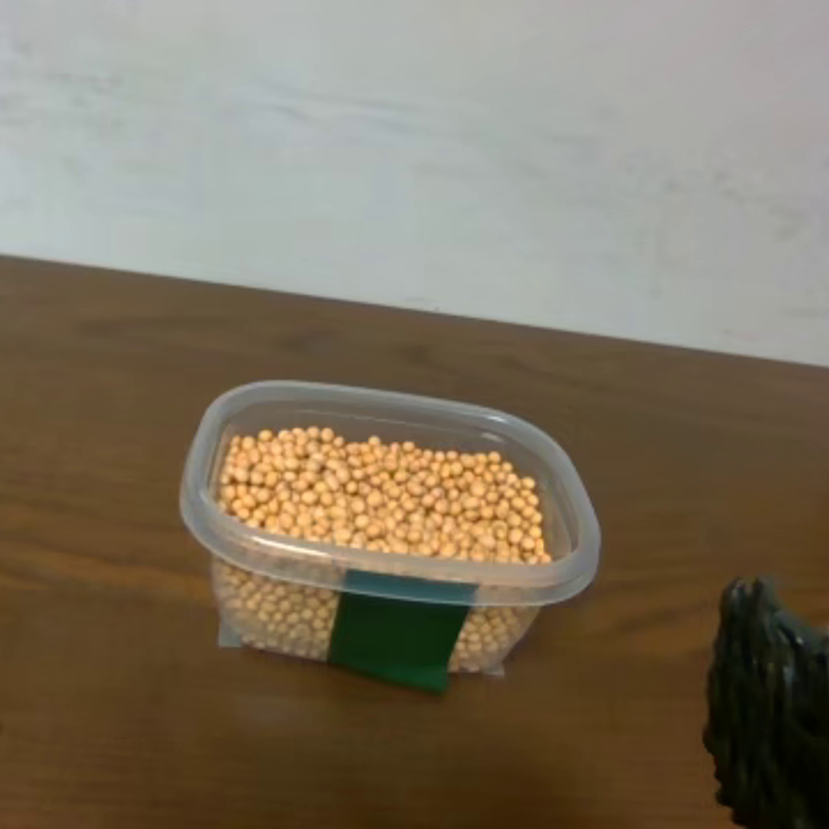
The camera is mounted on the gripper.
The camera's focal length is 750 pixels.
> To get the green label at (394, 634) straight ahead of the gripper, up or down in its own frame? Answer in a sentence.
For pointing at the green label at (394, 634), the required vertical shift in the gripper's frame is down.
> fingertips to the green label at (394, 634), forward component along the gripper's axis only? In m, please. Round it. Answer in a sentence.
Depth-wise, along the approach, the green label at (394, 634) lies in front of the fingers by 0.15m.
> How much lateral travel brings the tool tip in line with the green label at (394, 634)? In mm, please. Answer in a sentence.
Compared with the fingertips, the green label at (394, 634) sits off to the side by 25mm to the right.
